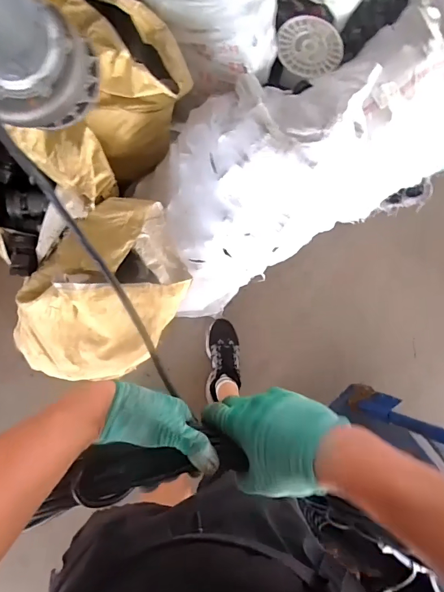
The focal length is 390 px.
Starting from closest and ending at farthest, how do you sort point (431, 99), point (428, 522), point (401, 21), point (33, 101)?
point (428, 522) → point (33, 101) → point (431, 99) → point (401, 21)

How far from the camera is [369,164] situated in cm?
114.2

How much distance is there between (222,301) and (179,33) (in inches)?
29.75

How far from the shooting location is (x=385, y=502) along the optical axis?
1.051 ft

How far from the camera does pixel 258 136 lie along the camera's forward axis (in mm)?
805

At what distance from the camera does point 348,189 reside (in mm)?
1114

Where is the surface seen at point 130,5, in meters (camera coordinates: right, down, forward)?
(-0.214, -0.682, 0.915)

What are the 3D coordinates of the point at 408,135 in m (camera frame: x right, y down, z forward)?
(0.574, -0.494, 1.198)

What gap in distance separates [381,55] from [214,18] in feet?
1.909

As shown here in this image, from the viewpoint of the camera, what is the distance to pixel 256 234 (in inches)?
35.50

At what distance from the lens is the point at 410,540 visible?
31.0 cm

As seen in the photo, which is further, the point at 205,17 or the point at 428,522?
the point at 205,17

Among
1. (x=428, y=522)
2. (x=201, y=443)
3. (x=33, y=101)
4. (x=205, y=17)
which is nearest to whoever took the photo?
(x=428, y=522)

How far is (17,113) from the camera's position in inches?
21.26

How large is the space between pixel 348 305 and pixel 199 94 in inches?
33.20

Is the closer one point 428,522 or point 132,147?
point 428,522

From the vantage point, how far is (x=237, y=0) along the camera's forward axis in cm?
97.5

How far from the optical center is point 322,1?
132.0cm

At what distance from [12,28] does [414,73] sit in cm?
116.3

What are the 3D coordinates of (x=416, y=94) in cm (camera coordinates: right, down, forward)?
(59.9, -62.2, 120.4)

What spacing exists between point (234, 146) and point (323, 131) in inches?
7.23

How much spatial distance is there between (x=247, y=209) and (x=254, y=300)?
0.570 metres
